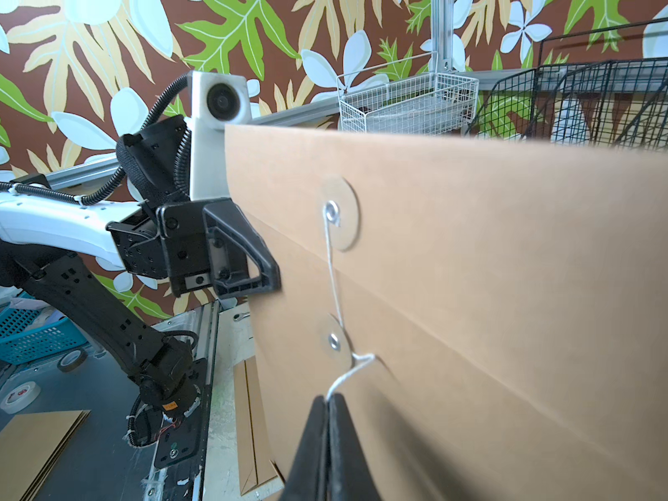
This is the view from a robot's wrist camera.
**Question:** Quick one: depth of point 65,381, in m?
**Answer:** Point 65,381 sits about 0.660 m away.

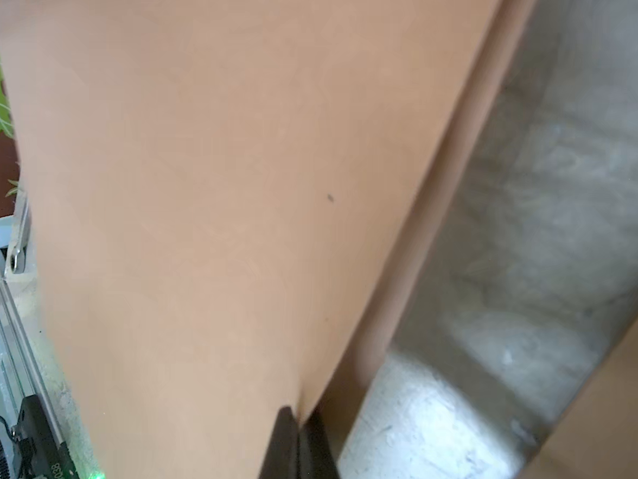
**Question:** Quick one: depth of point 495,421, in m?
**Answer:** Point 495,421 sits about 0.111 m away.

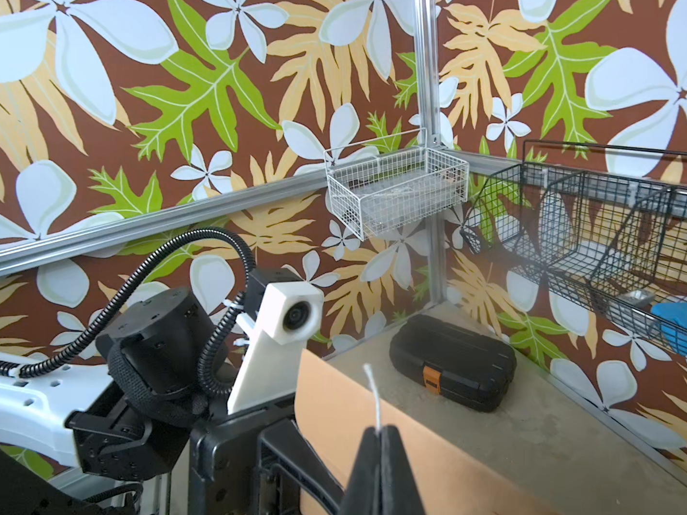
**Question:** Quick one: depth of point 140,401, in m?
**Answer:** Point 140,401 sits about 0.242 m away.

